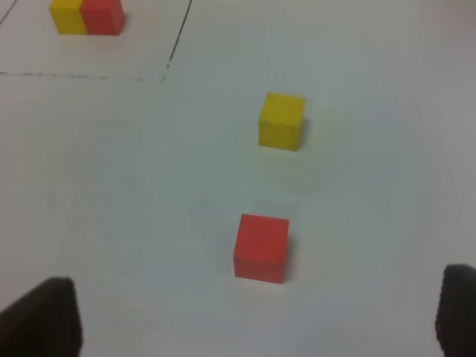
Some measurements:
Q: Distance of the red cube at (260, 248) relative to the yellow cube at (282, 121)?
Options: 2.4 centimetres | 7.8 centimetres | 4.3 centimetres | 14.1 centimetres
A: 14.1 centimetres
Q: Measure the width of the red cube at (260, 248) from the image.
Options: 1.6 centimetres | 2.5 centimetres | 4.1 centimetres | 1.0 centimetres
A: 4.1 centimetres
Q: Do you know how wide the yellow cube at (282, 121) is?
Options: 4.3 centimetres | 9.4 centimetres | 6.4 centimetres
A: 4.3 centimetres
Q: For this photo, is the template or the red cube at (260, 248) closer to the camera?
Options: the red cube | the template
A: the red cube
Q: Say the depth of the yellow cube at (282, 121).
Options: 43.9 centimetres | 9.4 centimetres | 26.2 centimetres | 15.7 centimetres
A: 43.9 centimetres
